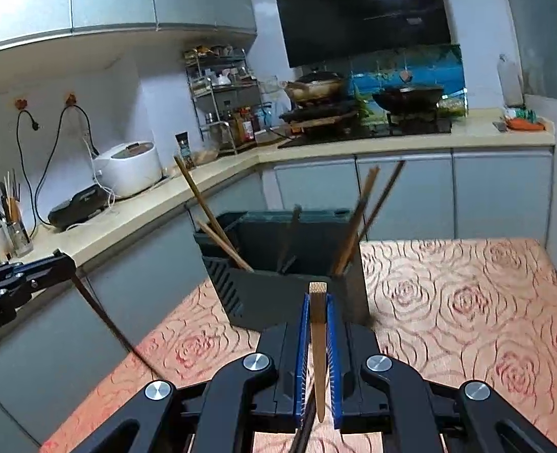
The camera's distance to the point at (432, 37) comes out to 1.12 metres.
The camera's distance to the point at (474, 87) is greater than its distance to the point at (234, 260) by 0.80 metres.
The depth of the point at (192, 265) is 1.05 metres.
